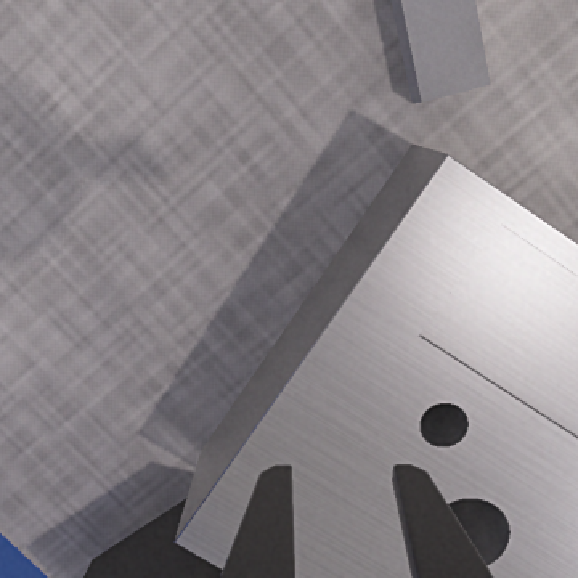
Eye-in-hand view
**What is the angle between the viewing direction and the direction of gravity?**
15 degrees

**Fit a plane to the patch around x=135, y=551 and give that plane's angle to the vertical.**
0 degrees

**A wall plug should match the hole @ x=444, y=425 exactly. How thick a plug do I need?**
0.018 metres

